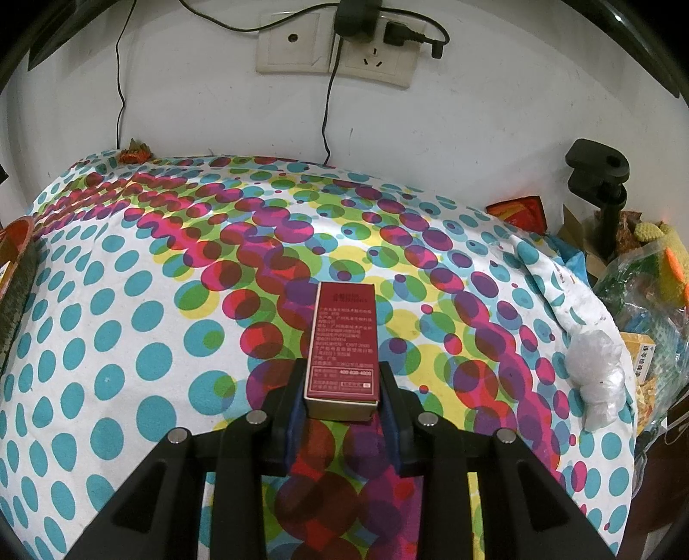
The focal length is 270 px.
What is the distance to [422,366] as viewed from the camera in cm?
14.0

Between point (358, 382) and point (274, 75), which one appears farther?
point (274, 75)

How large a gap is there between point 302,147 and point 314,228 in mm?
145

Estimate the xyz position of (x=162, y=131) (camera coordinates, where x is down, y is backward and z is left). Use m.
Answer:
(-0.248, -0.270, 0.263)

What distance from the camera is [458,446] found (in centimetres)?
6.1

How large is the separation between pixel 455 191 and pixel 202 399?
1.060ft

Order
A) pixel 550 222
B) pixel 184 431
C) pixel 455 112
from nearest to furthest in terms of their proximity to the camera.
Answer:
pixel 184 431 → pixel 455 112 → pixel 550 222

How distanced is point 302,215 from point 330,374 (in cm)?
16.0

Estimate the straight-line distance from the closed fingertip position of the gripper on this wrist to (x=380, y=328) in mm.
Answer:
38

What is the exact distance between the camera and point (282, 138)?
27.3 cm

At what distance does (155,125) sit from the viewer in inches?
10.28

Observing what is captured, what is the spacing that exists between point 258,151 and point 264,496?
0.347m

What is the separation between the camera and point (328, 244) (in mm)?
197

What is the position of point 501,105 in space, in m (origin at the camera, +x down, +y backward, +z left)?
(-0.205, -0.186, -0.173)

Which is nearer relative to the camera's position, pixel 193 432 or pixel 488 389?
pixel 193 432

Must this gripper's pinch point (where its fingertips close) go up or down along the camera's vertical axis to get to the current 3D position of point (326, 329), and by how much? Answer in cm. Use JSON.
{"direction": "up", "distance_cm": 2.3}

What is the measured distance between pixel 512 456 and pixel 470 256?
0.194 m

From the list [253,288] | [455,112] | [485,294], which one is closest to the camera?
[253,288]

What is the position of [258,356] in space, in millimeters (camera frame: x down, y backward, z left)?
(31, -132, 43)

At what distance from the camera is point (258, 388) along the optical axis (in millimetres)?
121

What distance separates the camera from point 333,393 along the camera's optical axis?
9.5cm

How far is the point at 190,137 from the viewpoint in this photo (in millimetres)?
278

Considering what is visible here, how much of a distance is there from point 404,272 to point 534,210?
0.738ft

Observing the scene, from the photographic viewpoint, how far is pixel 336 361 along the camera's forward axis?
0.103 metres

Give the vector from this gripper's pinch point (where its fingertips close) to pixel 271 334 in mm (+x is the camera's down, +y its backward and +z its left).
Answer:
(-16, -13, 38)

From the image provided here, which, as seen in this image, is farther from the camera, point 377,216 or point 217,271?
point 377,216

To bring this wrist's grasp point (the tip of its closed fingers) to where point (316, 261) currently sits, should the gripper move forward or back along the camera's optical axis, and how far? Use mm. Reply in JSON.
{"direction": "forward", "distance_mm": 55}
